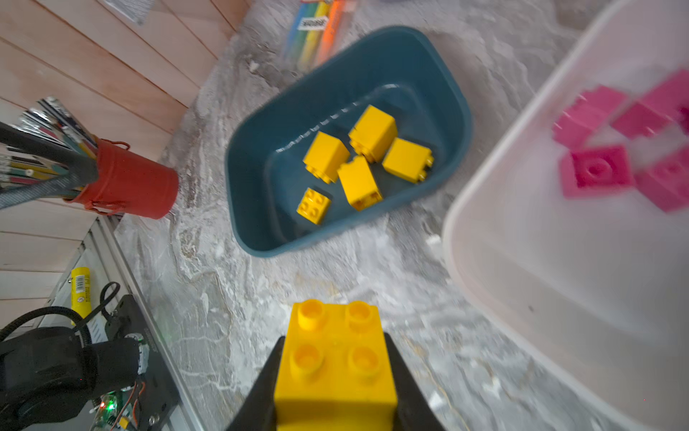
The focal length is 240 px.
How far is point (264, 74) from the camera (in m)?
0.39
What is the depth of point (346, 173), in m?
0.25
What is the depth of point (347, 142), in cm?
29.4
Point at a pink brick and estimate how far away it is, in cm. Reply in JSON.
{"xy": [594, 169], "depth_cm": 18.0}
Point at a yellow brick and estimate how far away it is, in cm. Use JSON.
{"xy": [336, 392], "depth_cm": 6.1}
